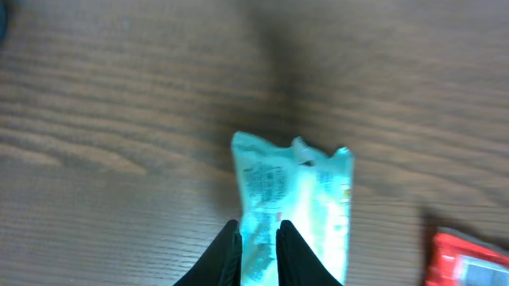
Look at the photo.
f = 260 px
### Say the white barcode label @ (483, 273) is blown rightward. Does it drift toward the middle or the edge of the image?
the edge

### If the right side of the image is trimmed away right up to the gripper, is the red packet @ (469, 262) removed?
yes

